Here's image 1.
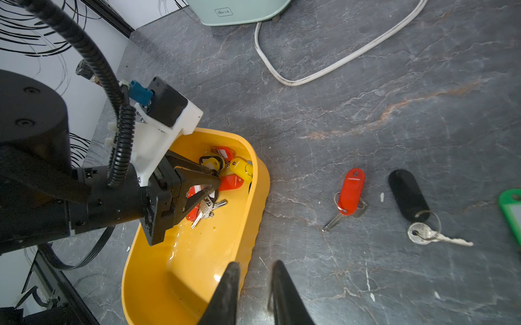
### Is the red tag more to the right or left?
right

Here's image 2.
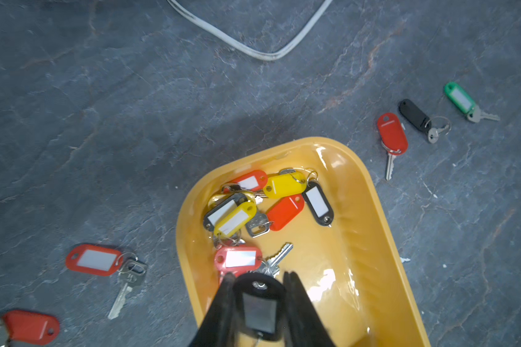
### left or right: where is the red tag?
left

